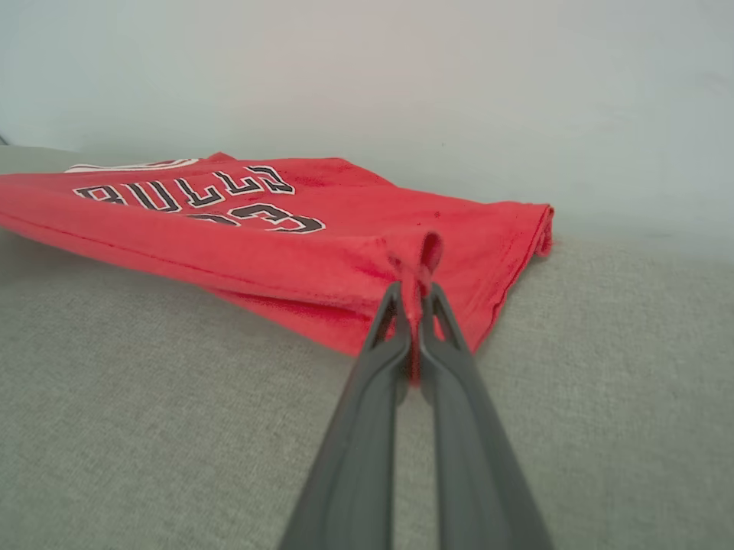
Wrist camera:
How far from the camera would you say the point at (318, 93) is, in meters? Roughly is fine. Somewhere near 0.44 meters.
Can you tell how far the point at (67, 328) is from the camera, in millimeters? I'd estimate 258 millimeters.
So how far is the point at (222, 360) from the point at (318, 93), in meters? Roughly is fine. approx 0.33 meters
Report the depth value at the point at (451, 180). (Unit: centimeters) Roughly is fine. The depth is 46 centimeters.
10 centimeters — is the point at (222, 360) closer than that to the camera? No
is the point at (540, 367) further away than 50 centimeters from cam No
